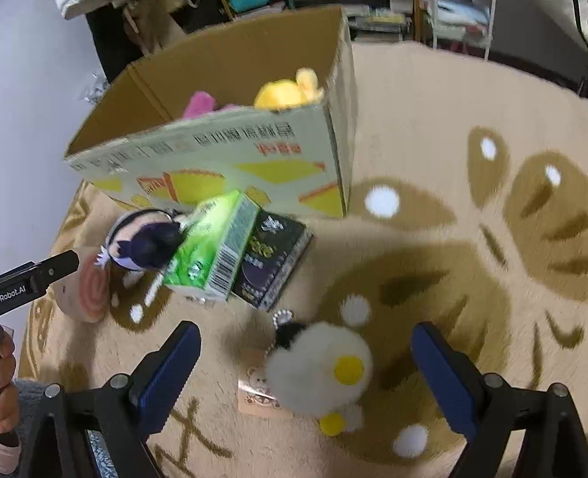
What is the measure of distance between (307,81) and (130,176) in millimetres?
155

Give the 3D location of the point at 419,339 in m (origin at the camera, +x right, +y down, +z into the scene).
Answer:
(0.052, 0.041, 0.098)

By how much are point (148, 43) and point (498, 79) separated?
3.638 ft

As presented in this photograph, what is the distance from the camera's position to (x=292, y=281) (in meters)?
0.196

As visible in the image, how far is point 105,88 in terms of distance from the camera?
2.563ft

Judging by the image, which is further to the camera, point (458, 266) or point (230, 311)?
point (230, 311)

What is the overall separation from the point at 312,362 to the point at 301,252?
8.8cm

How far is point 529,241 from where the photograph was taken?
15.5cm

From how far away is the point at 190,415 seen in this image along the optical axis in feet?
0.569

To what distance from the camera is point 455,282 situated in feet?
0.535

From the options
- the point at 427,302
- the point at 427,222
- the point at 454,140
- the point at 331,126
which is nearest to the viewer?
the point at 331,126

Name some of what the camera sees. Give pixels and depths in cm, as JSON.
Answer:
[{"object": "black book", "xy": [272, 260], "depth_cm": 17.7}, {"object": "small tag card", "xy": [258, 394], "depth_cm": 16.8}, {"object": "green tissue pack", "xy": [211, 251], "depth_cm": 16.7}, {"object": "doll", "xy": [143, 239], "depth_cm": 16.6}, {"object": "yellow beak", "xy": [350, 370], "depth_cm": 12.9}]

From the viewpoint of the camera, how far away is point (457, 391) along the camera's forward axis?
64 mm

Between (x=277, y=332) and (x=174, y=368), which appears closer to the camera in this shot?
(x=174, y=368)

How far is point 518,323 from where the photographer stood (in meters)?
0.135

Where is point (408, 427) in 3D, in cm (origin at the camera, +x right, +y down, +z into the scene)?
(7.3, 12.2, 13.3)

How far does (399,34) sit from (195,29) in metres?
0.790

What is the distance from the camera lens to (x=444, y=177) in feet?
0.649
